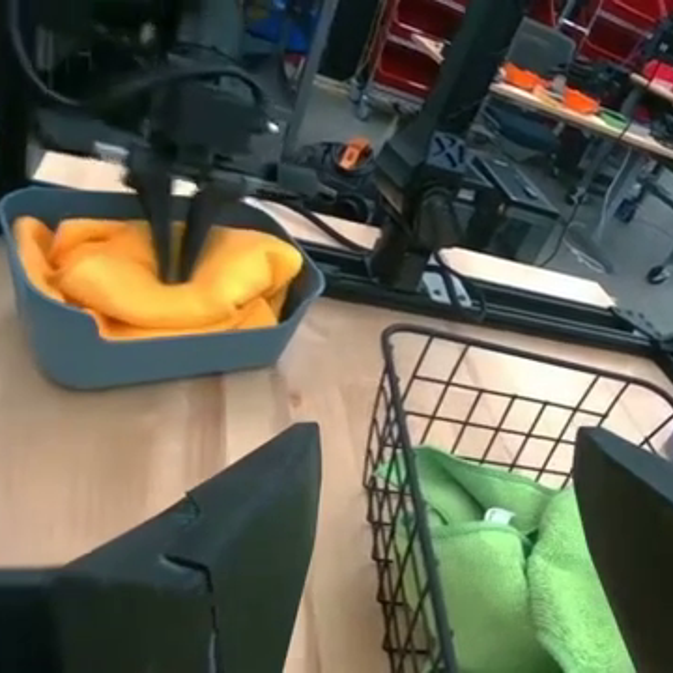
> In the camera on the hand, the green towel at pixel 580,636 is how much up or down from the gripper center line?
14.9 cm down.
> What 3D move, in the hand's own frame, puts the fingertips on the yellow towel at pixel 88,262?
20.1 cm to the left, 3.0 cm down and 27.0 cm forward.
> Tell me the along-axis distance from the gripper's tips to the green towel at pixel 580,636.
9.6 cm.
